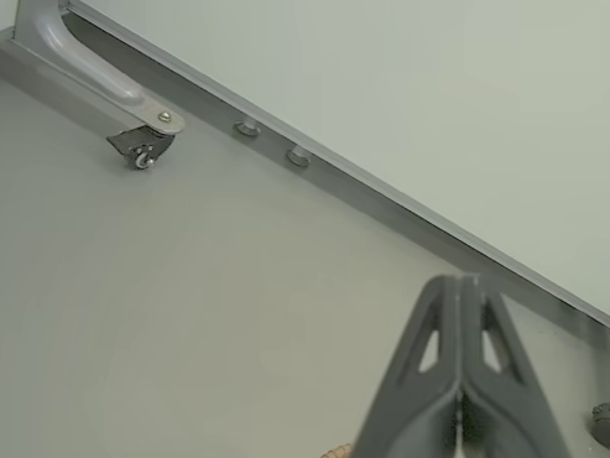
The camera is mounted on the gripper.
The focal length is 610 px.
Point (63,95) is at a depth of 87.2 centimeters.
The distance between the lens and point (178,42) is 87.2 centimeters.
Going straight from point (178,42) to point (116,371) covers 45.8 centimeters.
Point (154,196) lies at a distance from point (233,400) of about 29.2 centimeters.
The distance between the lens and point (116,371) is 62.4 centimeters.
